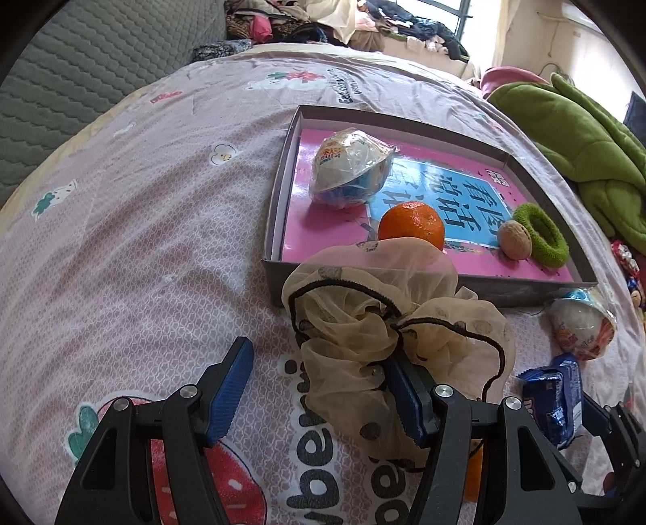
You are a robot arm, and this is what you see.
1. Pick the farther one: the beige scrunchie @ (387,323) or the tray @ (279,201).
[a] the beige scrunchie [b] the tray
[b]
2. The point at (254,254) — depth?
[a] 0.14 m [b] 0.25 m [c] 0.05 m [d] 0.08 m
[a]
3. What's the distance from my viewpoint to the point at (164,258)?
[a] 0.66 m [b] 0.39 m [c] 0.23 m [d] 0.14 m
[d]
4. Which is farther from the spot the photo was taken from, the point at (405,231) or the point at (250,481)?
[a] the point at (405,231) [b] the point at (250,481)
[a]
